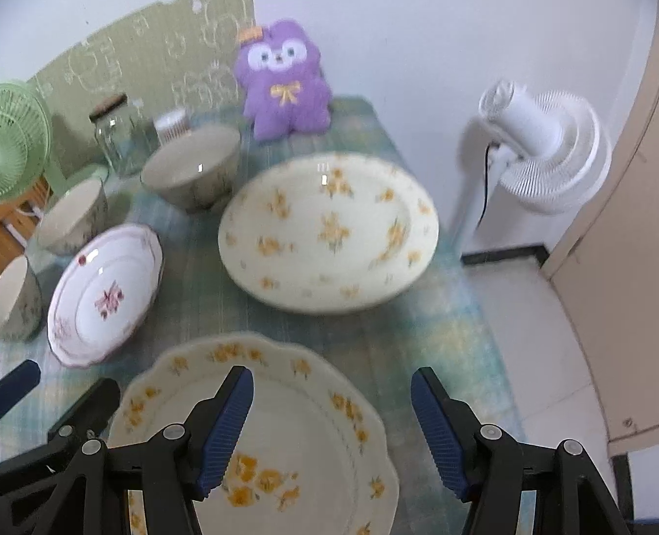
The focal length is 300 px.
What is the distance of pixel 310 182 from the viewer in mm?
330

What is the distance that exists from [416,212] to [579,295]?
3.639ft

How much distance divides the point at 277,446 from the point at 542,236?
129.8cm

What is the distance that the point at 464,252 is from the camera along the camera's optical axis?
1066mm

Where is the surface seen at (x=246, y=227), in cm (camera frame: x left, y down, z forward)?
(8.0, -3.9, 28.2)

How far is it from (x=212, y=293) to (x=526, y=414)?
1048 millimetres

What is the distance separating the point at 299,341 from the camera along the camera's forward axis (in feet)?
0.784

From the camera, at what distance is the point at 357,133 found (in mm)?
426

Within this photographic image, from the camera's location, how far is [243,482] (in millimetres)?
171

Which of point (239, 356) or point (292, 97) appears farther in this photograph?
point (292, 97)

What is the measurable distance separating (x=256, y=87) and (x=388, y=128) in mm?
325

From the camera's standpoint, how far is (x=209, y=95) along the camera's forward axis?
473 mm

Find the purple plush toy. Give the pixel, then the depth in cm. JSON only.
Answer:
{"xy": [285, 83], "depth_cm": 37.8}

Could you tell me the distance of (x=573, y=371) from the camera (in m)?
0.830

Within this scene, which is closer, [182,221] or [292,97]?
[182,221]

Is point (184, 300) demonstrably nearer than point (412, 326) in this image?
No

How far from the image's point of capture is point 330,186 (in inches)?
13.00

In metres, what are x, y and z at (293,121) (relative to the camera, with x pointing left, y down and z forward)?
(0.053, -0.218, 0.408)
